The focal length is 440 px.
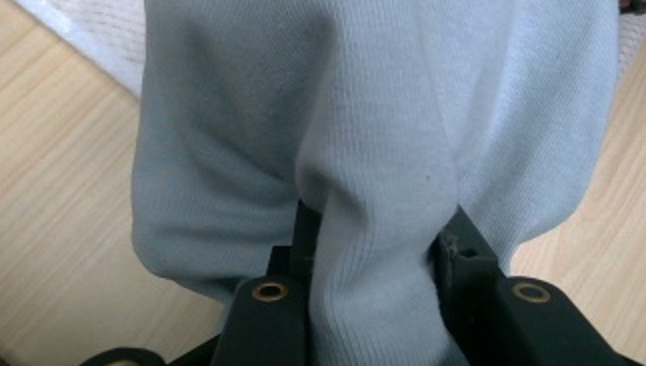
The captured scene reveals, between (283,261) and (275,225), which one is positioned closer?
(283,261)

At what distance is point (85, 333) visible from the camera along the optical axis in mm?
198

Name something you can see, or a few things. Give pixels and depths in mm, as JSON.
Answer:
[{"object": "garment", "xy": [373, 107], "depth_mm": 72}]

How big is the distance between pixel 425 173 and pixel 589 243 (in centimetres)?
21.0

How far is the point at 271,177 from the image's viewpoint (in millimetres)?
107

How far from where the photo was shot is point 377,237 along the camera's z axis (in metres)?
0.071

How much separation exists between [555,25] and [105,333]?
211mm

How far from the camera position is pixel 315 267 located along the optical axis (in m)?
0.076

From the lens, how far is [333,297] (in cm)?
7.0

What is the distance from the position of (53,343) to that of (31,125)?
106 millimetres

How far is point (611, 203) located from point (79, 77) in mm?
298

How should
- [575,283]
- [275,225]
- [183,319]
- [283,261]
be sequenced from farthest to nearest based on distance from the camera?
[575,283]
[183,319]
[275,225]
[283,261]

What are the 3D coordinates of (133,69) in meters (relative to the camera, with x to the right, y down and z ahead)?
(-0.099, -0.059, 0.230)

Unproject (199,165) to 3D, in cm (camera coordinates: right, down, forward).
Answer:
(-3.2, -0.5, 11.5)

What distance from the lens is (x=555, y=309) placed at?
0.067 metres

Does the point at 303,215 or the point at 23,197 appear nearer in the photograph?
the point at 303,215

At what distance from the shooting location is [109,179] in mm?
216

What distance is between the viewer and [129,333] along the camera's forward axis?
199 mm
